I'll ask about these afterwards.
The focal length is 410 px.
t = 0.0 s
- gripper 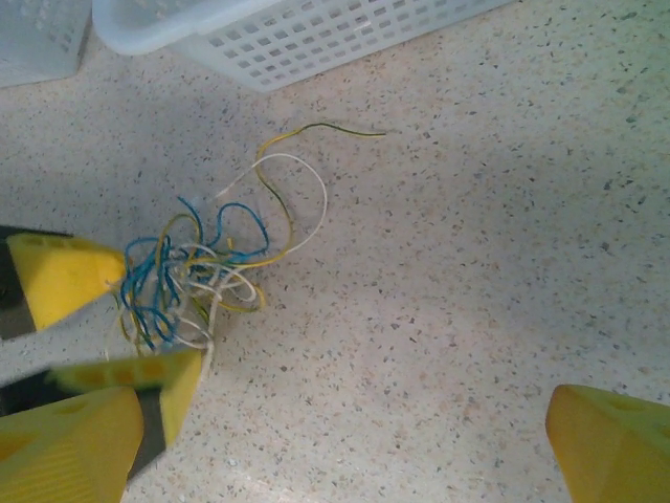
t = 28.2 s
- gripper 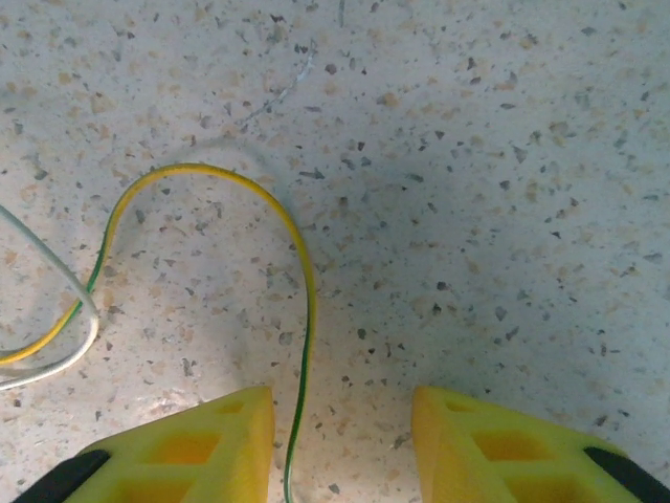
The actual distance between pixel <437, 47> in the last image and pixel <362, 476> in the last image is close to 9.9 cm.
